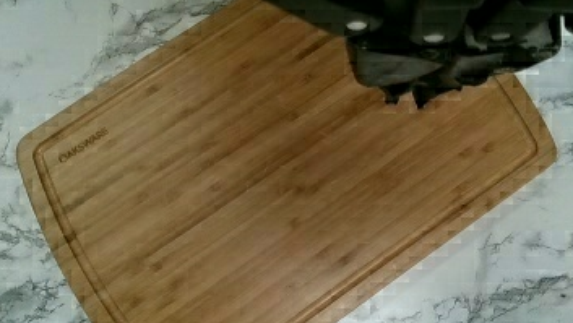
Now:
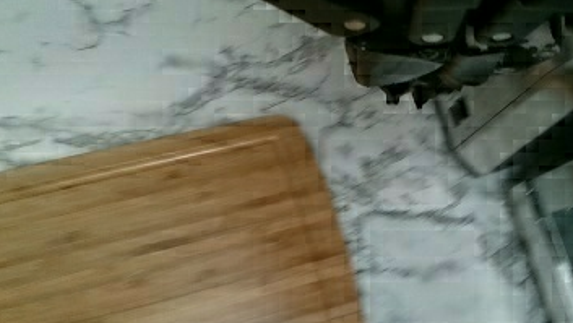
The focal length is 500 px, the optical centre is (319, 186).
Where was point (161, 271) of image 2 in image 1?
[319, 67]
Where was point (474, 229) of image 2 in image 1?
out of view
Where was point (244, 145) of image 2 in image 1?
out of view
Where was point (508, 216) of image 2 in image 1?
out of view
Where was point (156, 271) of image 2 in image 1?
[315, 68]
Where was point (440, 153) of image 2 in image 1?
out of view
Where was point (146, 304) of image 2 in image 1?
[319, 93]
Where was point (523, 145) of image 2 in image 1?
out of view
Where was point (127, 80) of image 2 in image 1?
out of view
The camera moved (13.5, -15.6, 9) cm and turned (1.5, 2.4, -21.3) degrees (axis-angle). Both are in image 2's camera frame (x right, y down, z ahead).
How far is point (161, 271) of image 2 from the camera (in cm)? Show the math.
Same point in image 1: (319, 67)
Lens distortion: small
With the camera's turn undone = (319, 67) rotated by (-1.5, -2.4, 21.3) degrees = (339, 85)
Shift in y = 85 − 271 = -186 px
Pixels from centre = 85 − 186 = -101 px
Depth = (focal length × move down − pixels from centre × move ahead) ÷ shift = (500 × (-15.6) − (-101) × 9) ÷ (-186) = (-7800 − (-909)) ÷ (-186) = -6891 ÷ (-186) = 37.0 cm
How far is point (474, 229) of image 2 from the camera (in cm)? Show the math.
Same point in image 1: out of view, so can't triangulate
Estimated depth ≈ 42.1 cm
